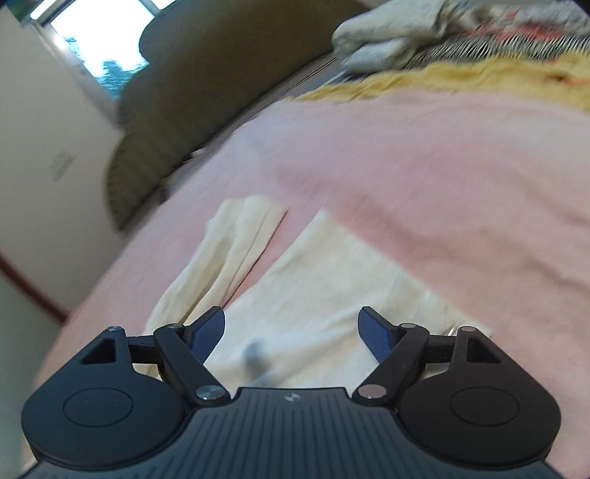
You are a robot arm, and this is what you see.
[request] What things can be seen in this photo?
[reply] A bed with a pink cover and a dark headboard, cream cloth lying on it, a pile of folded fabrics, a yellow cloth, a window, and the black gripper.
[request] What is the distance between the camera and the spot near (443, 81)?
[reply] Approx. 30.8 cm.
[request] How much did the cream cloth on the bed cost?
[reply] Can't tell from the photo
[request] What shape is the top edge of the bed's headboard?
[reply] Curved and scalloped
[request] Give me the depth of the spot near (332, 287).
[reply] Approx. 18.1 cm.
